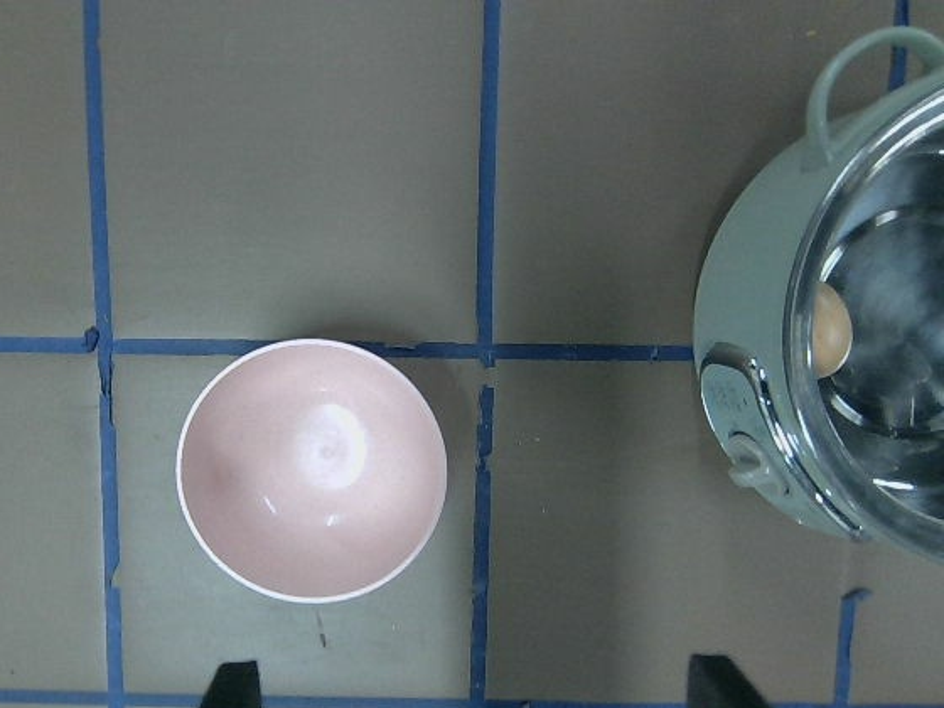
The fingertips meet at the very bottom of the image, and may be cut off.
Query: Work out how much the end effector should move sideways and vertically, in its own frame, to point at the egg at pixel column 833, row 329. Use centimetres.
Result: 20.9 to the right; 7.0 up
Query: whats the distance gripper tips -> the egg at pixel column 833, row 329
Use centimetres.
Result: 34.3
